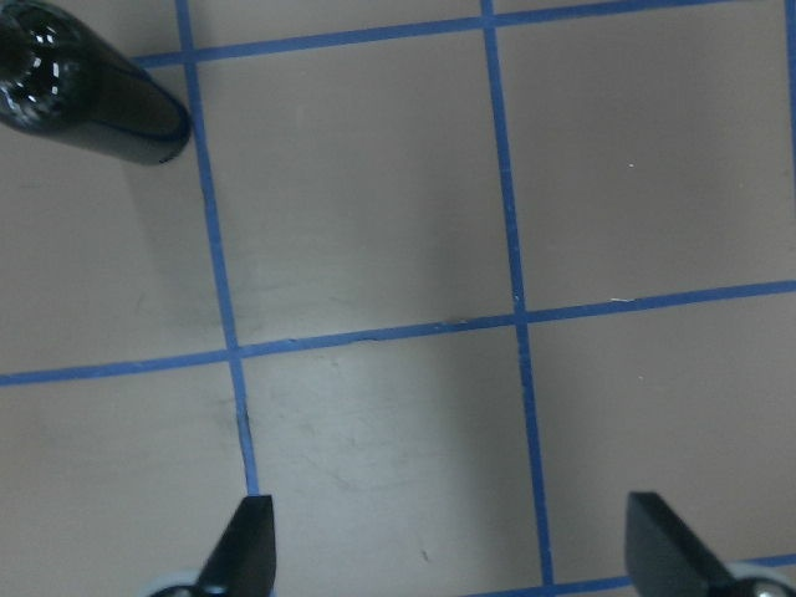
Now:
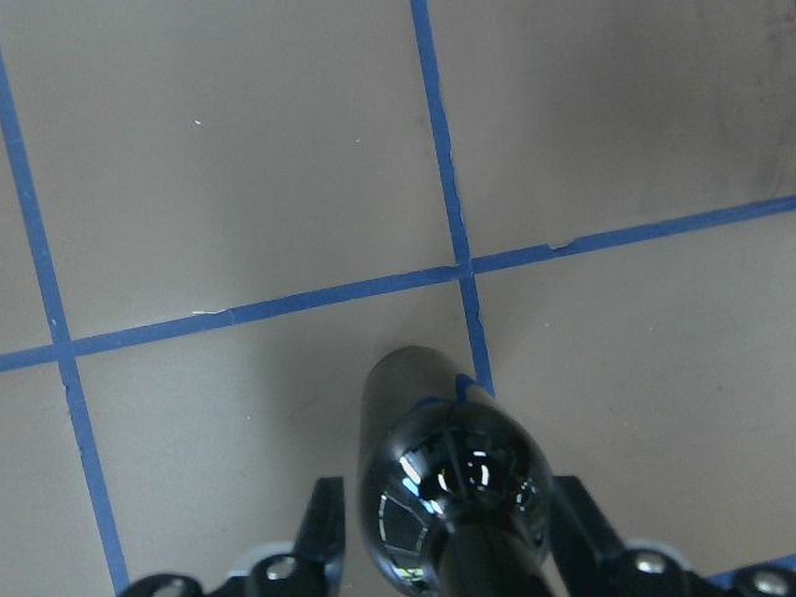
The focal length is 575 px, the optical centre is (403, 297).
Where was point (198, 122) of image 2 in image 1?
[631, 165]
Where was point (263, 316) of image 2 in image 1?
[658, 306]
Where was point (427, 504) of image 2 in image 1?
out of view
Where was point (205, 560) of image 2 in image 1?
[594, 477]
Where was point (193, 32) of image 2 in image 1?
[636, 101]
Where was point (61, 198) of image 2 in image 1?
[531, 212]
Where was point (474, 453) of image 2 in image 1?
out of view
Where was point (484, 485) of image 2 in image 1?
out of view
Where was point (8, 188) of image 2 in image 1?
[496, 202]
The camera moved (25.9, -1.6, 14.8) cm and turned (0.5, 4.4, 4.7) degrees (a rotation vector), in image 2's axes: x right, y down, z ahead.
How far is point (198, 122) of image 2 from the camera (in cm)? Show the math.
Match in image 1: (631, 165)
Lens distortion: small
Corrected for the turn = (631, 165) rotated by (-0.5, -4.4, -4.7) degrees = (570, 158)
Parallax in x = 570 - 198 = 372 px
Pixels from centre = 570 - 403 = 167 px
Depth = (focal length * move right - pixels from centre * move ahead) / parallax = (575 * 25.9 - 167 * 14.8) / 372 = (14892.5 - 2471.6) / 372 = 12420.9 / 372 = 33.4 cm
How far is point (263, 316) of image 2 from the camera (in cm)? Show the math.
Match in image 1: (658, 306)
Lens distortion: small
Corrected for the turn = (658, 306) rotated by (-0.5, -4.4, -4.7) degrees = (607, 292)
Parallax in x = 607 - 263 = 344 px
Pixels from centre = 607 - 403 = 204 px
Depth = (focal length * move right - pixels from centre * move ahead) / parallax = (575 * 25.9 - 204 * 14.8) / 344 = (14892.5 - 3019.2) / 344 = 11873.3 / 344 = 34.5 cm
